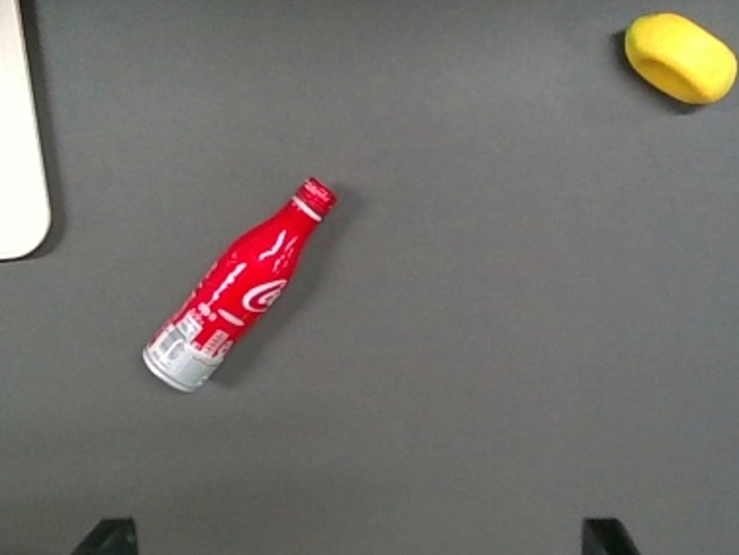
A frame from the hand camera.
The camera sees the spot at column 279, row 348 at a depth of 0.61 m.
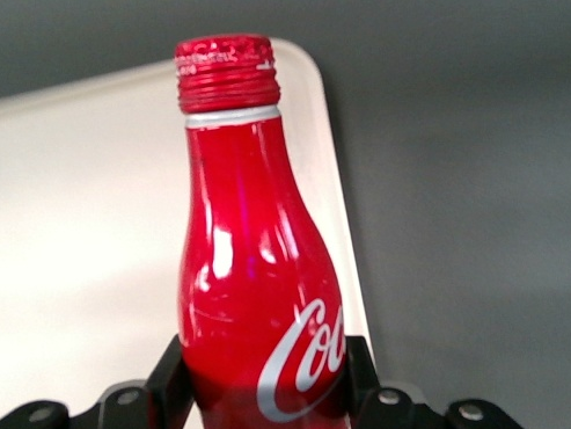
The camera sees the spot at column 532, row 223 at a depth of 0.28 m.
